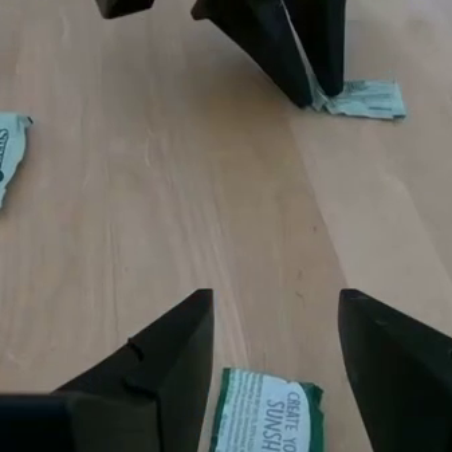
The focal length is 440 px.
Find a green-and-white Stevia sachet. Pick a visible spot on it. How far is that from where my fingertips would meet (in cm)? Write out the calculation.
Where the fingertips would meet: at (275, 308), depth ≈ 10.9 cm
Green-and-white Stevia sachet: at (267, 425), depth ≈ 14.5 cm
Ahead = object depth − fingertip depth = 14.5 − 10.9 = 3.6 cm
Right of the fingertips ≈ 0.1 cm
Down from the fingertips ≈ 4.5 cm
Straight-line distance = √(ahead² + right² + down²) = √(3.6² + 0.1² + 4.5²) = 5.8 cm
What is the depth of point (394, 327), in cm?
8.1
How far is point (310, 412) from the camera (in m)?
0.15
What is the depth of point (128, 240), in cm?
18.3
